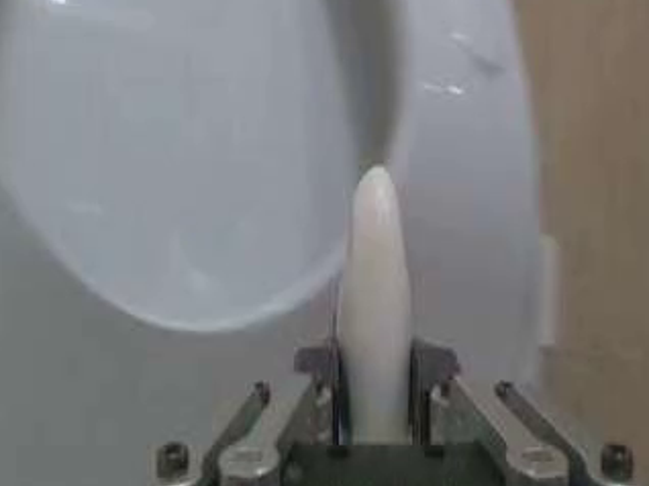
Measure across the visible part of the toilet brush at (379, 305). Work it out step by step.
Actual size ≈ 2.1 cm
Endpoints: (337, 305), (411, 305)
Size in the image = 411 - 337 = 74 px
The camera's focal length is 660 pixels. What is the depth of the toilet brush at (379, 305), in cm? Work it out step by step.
Distance = focal length * actual size / size in the image = 660 * 2.1 / 74 = 18.7 cm
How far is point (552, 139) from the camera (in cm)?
73.3
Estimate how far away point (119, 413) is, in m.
0.242
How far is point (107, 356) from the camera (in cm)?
23.8
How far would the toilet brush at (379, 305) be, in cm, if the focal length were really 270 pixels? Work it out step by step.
Distance = focal length * actual size / size in the image = 270 * 2.1 / 74 = 7.7 cm
